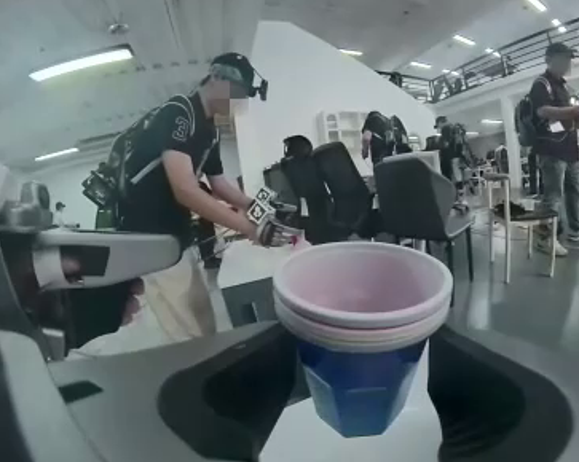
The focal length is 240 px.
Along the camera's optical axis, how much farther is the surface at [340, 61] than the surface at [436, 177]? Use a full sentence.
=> Subtracting the depth of the surface at [436, 177] from that of the surface at [340, 61] gives 2.76 m.
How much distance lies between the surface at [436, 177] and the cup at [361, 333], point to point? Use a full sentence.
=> Measured in 3D, the distance from the surface at [436, 177] to the cup at [361, 333] is 1.04 m.
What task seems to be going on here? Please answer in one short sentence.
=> A gripper seems to be picking up or moving a stack of plastic cups.
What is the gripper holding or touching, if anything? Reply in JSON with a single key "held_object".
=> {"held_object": "stack of plastic cups"}
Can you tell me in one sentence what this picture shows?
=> A wide-angle view from a gripper shows stacked cups, the outer one blue and an inner one pinkish, between dark jaws, with a person in a cap and head-mounted device working nearby and chairs and other people in a large bright room.
